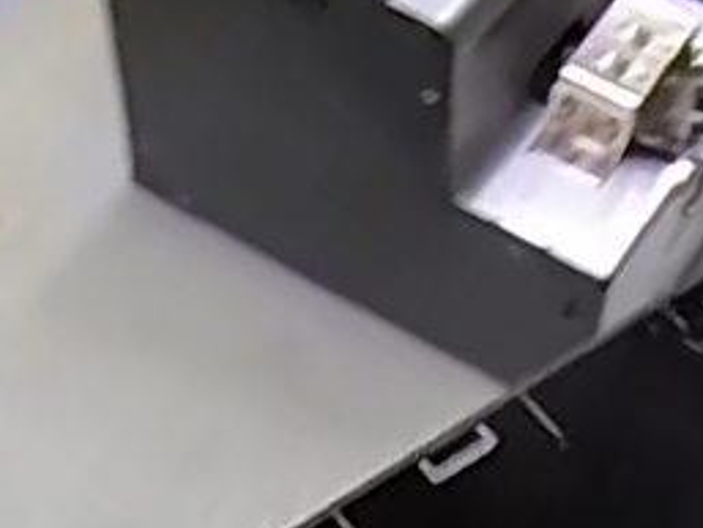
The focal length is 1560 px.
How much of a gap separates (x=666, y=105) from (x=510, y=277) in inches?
2.95

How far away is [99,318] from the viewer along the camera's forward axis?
0.510m

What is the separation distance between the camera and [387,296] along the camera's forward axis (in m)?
0.510

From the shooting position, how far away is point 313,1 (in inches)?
16.67

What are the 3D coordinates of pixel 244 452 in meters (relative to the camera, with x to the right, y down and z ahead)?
(-0.033, 0.058, 0.488)

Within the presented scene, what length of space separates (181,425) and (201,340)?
0.034 metres

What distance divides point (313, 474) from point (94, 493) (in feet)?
0.215

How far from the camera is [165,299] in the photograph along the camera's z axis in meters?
0.521

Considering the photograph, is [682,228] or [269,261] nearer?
[682,228]

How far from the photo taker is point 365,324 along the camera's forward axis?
20.56 inches

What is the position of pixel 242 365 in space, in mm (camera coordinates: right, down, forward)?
(-35, 32, 506)

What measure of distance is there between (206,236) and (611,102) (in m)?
0.157

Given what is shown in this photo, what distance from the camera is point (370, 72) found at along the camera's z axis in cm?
43.0

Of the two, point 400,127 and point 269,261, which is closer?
point 400,127

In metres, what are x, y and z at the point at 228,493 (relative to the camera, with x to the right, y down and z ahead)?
(-0.037, 0.069, 0.481)

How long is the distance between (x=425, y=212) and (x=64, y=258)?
0.439 ft

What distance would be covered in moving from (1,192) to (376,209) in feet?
0.482

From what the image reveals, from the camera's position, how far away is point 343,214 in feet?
1.616

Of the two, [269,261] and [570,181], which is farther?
[269,261]

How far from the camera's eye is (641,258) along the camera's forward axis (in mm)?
488

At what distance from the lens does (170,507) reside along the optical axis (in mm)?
476
